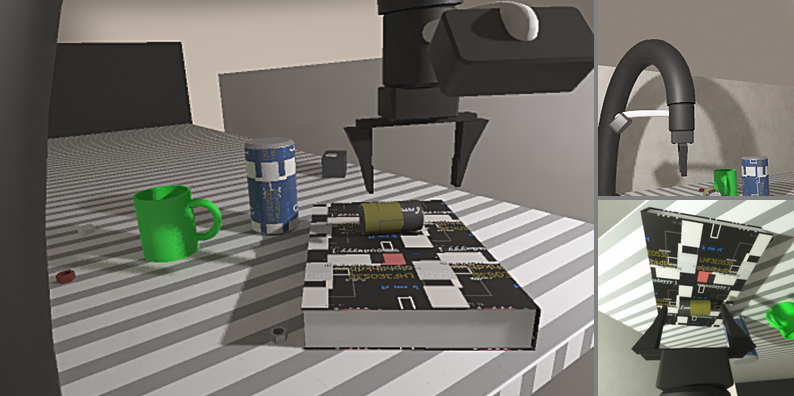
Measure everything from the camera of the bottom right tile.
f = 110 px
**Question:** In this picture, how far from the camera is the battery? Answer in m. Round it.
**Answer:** Roughly 0.21 meters

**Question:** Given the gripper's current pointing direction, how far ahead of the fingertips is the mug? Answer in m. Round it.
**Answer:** Roughly 0.06 meters

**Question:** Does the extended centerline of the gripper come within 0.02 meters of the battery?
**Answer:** No

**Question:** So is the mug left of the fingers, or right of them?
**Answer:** Right

